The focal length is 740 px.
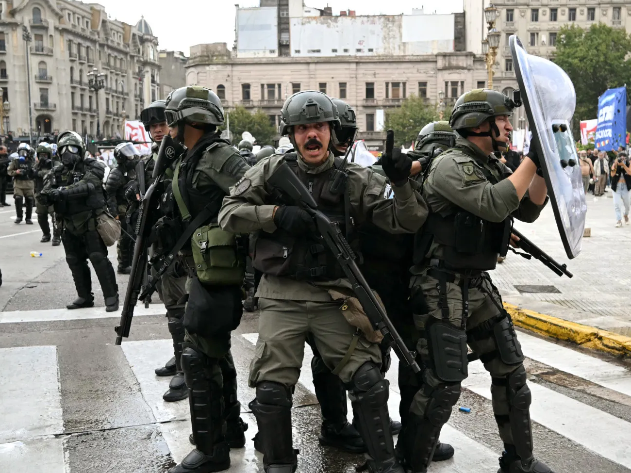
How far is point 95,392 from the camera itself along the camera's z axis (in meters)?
5.55

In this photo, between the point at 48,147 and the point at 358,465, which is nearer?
the point at 358,465

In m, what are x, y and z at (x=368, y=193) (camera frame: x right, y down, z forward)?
(0.26, -0.21, 3.68)

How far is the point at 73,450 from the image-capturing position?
4430 millimetres

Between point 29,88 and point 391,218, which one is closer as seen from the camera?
point 391,218

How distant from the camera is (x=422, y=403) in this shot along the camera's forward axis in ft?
12.1

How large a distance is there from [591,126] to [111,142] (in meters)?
22.8

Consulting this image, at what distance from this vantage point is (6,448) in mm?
4472

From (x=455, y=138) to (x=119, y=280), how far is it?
731 cm

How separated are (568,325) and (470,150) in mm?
3968

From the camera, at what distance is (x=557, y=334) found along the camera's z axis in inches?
283

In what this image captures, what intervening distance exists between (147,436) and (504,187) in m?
2.68

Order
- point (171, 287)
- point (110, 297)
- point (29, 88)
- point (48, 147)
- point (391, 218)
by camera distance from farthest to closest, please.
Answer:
point (29, 88)
point (48, 147)
point (110, 297)
point (171, 287)
point (391, 218)

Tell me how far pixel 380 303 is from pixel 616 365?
11.8 feet

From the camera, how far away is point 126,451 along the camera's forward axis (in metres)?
4.39

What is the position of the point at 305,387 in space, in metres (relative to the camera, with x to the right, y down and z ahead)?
(-0.07, 1.13, 5.58)

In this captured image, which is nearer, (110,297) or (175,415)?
(175,415)

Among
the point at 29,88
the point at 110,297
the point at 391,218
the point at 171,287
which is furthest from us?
the point at 29,88

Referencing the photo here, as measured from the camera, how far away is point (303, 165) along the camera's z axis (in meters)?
3.77

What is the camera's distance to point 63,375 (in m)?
5.98

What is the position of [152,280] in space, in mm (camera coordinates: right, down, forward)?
(-1054, 282, 4868)

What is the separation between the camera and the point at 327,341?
3589mm

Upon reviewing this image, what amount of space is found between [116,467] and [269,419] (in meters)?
1.13
